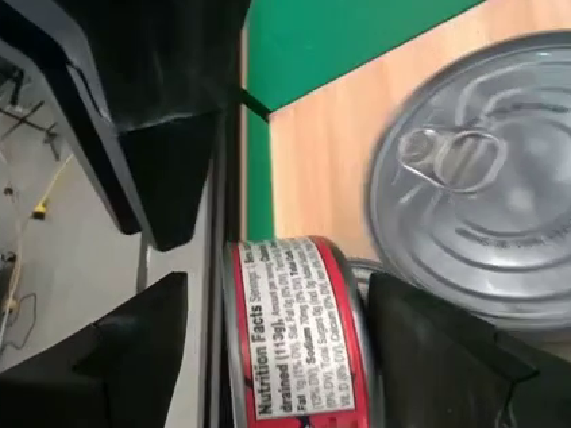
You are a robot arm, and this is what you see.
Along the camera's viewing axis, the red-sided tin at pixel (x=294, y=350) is ten centimetres out.
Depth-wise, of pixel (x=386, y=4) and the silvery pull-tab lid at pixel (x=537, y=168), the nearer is the silvery pull-tab lid at pixel (x=537, y=168).
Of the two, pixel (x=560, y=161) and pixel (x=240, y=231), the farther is pixel (x=240, y=231).
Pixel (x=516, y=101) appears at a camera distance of thirteen centimetres.
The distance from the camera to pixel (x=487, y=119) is thirteen centimetres.
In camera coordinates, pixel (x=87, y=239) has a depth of two hundred fourteen centimetres.
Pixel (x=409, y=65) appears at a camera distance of twenty-three centimetres.
